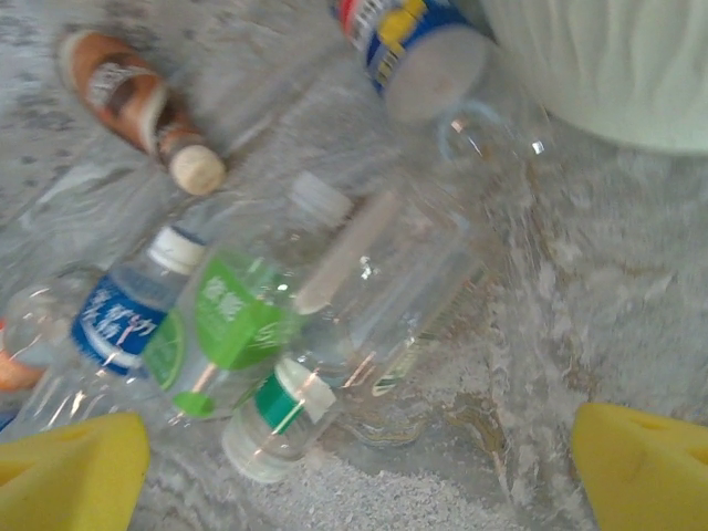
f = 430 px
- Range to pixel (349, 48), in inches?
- Approx. 11.4 inches
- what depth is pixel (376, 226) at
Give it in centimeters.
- Approx. 21.0 centimeters
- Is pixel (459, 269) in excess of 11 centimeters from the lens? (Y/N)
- Y
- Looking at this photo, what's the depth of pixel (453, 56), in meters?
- Approx. 0.193 meters
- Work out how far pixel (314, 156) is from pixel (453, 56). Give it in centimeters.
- Approx. 11.6 centimeters
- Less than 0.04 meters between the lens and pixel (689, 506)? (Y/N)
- N
